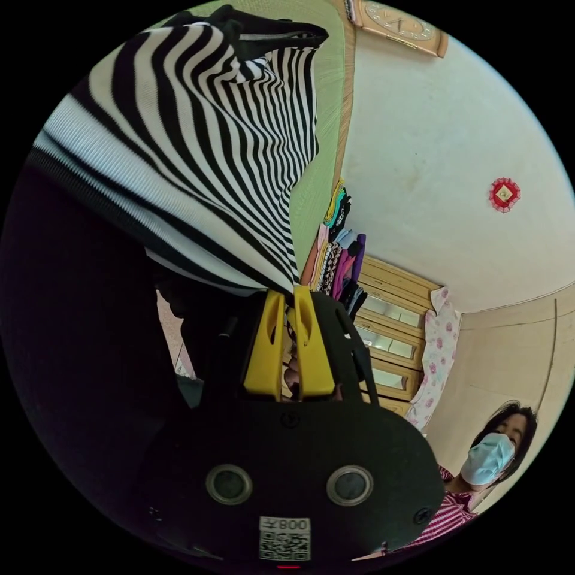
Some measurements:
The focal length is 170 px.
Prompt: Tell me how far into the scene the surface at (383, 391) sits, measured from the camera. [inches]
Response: 63.0

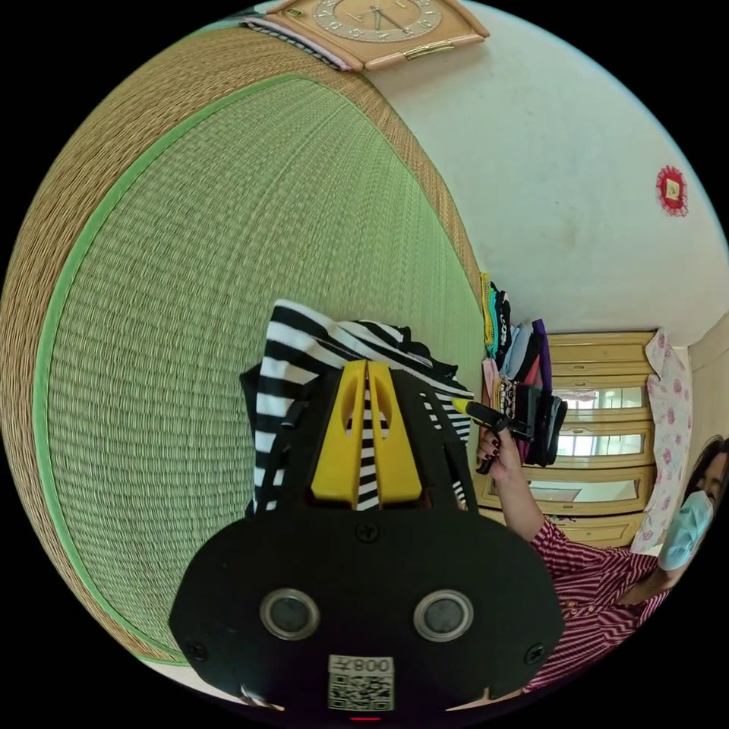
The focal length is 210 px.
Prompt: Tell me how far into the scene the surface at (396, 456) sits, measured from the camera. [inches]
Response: 2.9

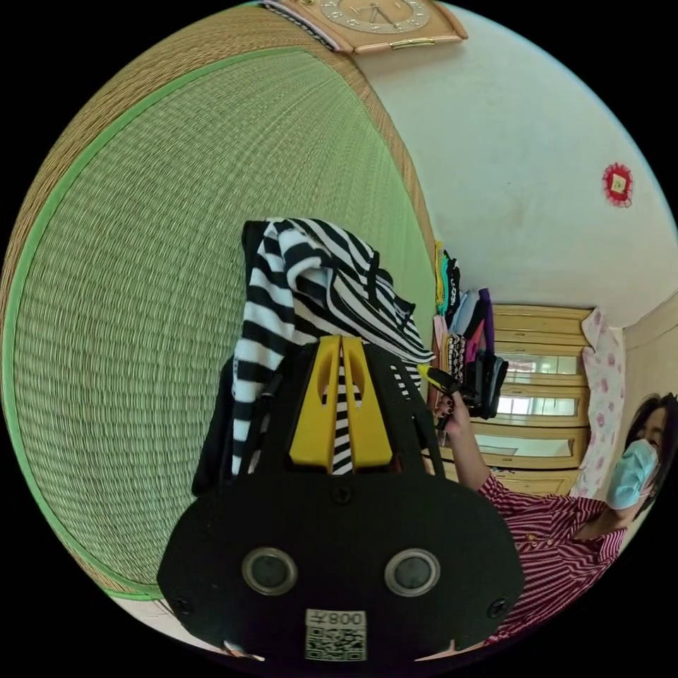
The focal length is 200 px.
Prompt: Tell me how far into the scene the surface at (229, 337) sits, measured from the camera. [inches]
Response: 4.7

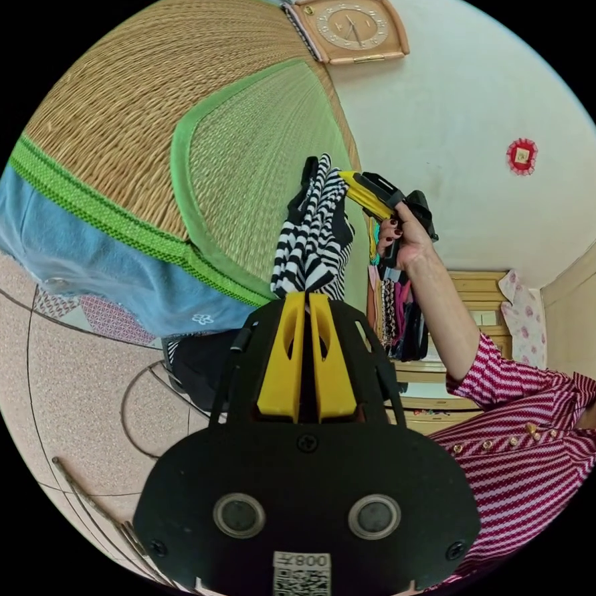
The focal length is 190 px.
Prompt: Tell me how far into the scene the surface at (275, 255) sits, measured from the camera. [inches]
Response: 8.9

